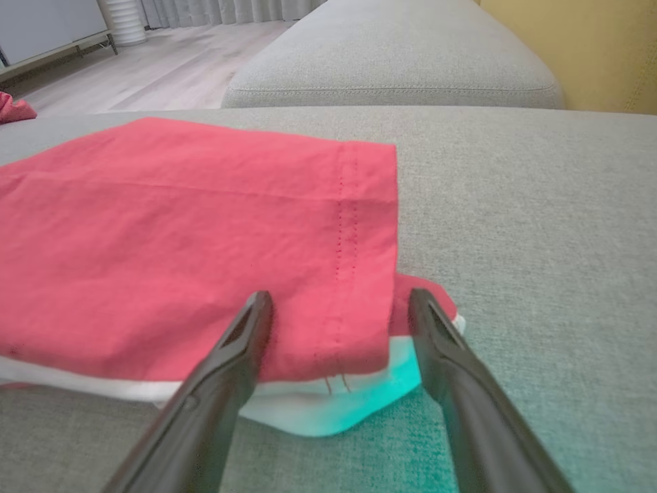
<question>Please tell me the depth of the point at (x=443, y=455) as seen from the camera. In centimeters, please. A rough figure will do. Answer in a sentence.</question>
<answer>Its depth is about 10 centimeters.</answer>
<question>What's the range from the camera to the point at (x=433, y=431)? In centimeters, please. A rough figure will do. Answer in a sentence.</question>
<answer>It's roughly 10 centimeters from the lens.</answer>
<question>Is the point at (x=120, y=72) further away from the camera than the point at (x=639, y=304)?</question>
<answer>yes</answer>
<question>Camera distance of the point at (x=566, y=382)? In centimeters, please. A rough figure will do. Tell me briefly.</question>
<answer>11 centimeters.</answer>
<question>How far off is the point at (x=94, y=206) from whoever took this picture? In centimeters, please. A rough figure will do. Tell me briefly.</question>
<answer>Estimated at 13 centimeters.</answer>
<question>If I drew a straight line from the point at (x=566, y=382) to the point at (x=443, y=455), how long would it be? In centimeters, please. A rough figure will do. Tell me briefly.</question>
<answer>Close to 5 centimeters.</answer>
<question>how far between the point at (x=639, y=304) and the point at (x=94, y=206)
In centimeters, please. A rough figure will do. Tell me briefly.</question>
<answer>22 centimeters</answer>
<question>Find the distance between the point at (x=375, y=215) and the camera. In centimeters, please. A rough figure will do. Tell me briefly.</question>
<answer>Somewhere near 11 centimeters.</answer>
